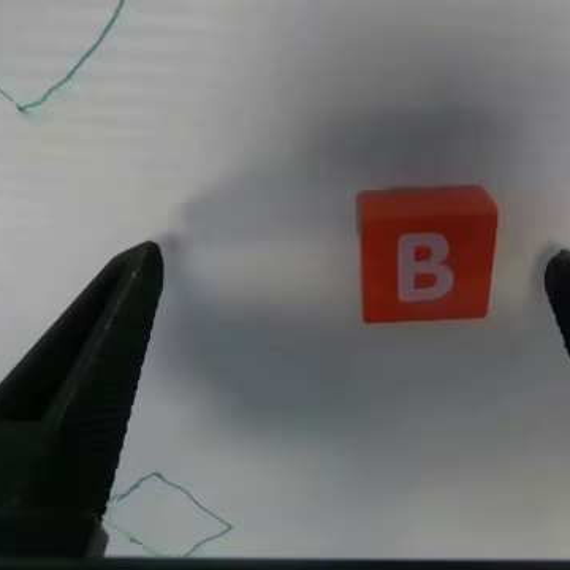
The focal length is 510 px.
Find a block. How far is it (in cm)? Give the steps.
Pixel: (426, 227)
Edges: (361, 257), (493, 251)
Size in the image = √((493 - 361)² + (257 - 251)²) = 132 px
Real size ≈ 2.9 cm
Distance = focal length × real size / size in the image = 510 × 2.9 / 132 = 11.2 cm
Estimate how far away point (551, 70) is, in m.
0.11
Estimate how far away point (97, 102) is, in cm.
11.7
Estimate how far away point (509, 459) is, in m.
0.17
